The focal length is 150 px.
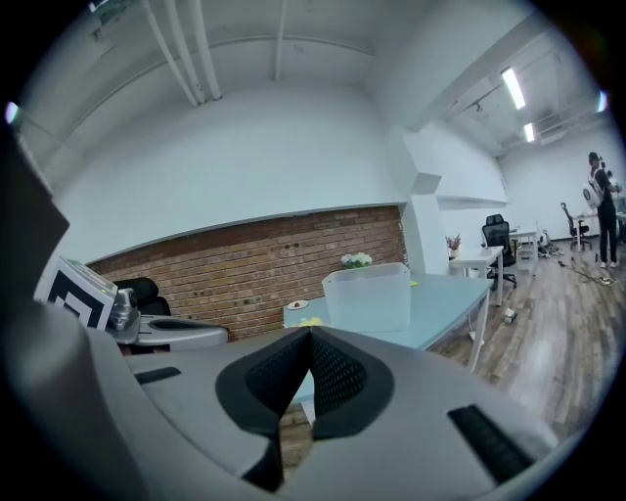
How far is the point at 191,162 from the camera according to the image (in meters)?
0.861

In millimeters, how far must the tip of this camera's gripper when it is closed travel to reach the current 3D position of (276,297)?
1040

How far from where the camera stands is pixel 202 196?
878 mm

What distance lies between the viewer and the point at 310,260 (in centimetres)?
112.9

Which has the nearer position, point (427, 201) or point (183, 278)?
point (183, 278)

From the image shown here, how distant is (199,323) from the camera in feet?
0.519

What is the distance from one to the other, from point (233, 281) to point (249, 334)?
433mm

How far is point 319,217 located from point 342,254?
1.166ft

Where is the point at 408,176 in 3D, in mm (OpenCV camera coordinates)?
(861, -649, 1107)

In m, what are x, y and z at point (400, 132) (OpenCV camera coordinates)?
(0.819, -1.081, 1.034)

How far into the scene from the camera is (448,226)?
4.777 ft

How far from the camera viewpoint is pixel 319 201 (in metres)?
1.036

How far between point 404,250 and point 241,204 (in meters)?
1.474

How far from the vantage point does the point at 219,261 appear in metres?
0.999

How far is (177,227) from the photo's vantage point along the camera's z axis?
2.732ft

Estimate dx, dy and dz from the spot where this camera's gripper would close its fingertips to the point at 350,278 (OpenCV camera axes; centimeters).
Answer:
(21.1, 10.3, 65.2)

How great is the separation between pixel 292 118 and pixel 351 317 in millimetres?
1535

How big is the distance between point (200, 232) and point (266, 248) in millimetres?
550

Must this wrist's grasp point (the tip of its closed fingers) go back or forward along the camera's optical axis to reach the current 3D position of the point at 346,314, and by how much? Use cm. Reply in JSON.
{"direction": "forward", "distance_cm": 47.3}

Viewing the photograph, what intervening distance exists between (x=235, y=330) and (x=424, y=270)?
5.452 ft

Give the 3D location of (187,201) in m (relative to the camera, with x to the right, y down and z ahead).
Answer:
(-0.904, -0.348, 0.853)

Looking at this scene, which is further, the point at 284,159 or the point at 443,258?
the point at 443,258

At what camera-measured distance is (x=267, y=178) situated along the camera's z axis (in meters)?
0.973

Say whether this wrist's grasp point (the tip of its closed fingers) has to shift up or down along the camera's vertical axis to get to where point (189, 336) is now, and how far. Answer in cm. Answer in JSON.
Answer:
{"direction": "down", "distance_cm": 3.9}
